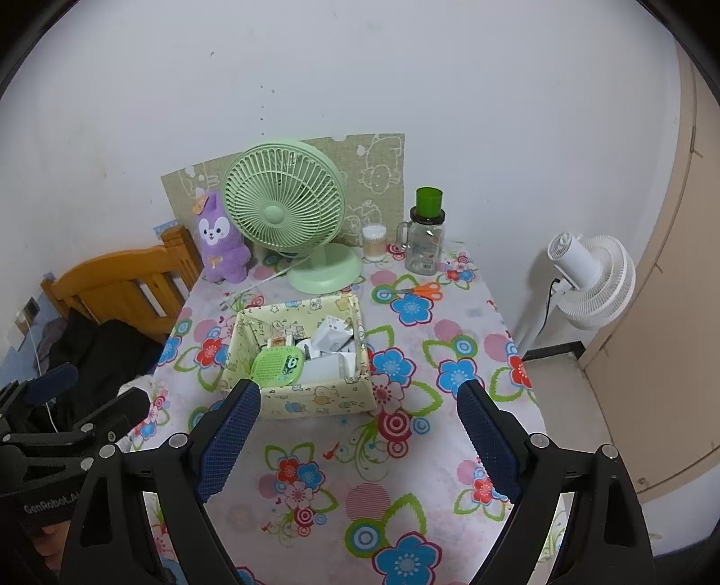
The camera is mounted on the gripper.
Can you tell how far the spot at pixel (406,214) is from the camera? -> about 26 inches
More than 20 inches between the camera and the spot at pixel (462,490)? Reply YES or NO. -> NO
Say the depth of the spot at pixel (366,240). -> about 24 inches
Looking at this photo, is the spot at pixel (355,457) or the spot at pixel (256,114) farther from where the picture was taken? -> the spot at pixel (256,114)
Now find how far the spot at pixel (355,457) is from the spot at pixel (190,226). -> about 27 inches
